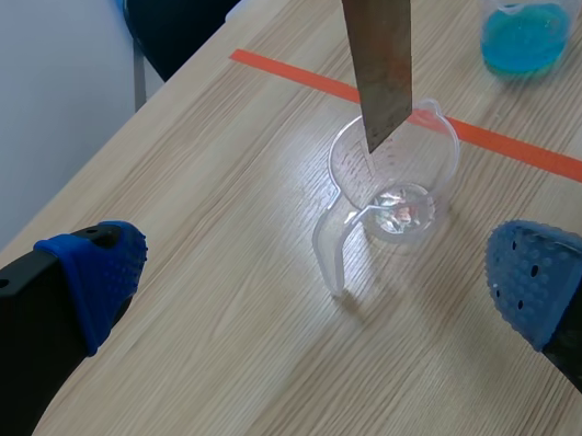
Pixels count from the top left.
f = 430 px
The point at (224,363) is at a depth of 36.3 centimetres.
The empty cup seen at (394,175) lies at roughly 39.5 centimetres from the camera.
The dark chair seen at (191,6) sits 66.1 centimetres from the camera.
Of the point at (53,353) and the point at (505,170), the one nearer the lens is the point at (53,353).
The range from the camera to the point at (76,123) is 118.8 centimetres.
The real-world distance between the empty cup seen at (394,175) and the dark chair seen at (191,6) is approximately 46.5 centimetres.
